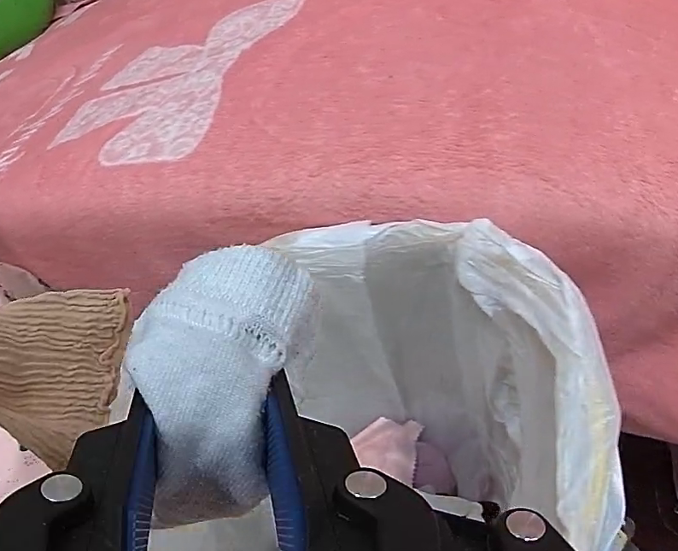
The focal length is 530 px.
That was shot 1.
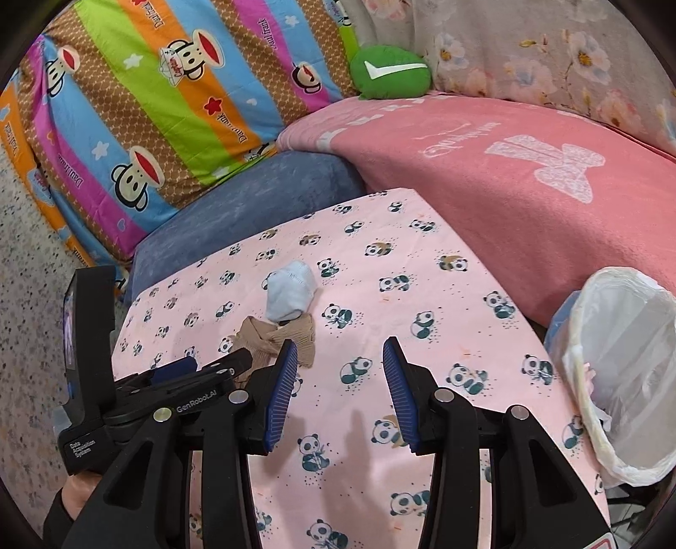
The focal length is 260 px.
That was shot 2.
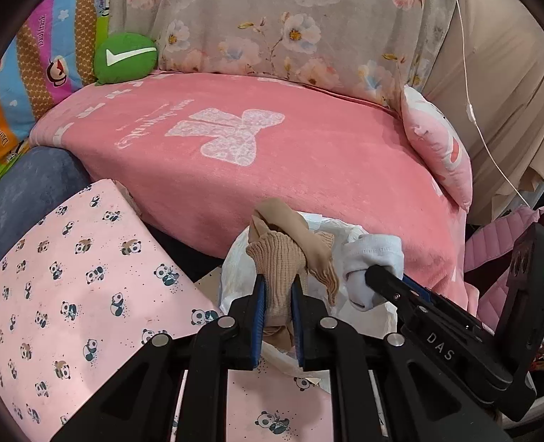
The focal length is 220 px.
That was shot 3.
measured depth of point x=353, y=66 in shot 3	65 centimetres
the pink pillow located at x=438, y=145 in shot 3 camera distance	45 centimetres
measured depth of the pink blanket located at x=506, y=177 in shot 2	31 centimetres
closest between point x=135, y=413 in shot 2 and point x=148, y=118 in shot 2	point x=135, y=413 in shot 2
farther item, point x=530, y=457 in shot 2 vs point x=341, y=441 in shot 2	point x=341, y=441 in shot 2
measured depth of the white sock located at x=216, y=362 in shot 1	10 centimetres
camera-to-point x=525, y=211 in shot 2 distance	30 centimetres
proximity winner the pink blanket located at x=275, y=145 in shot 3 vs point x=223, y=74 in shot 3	the pink blanket located at x=275, y=145 in shot 3
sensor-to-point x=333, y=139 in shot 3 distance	49 centimetres
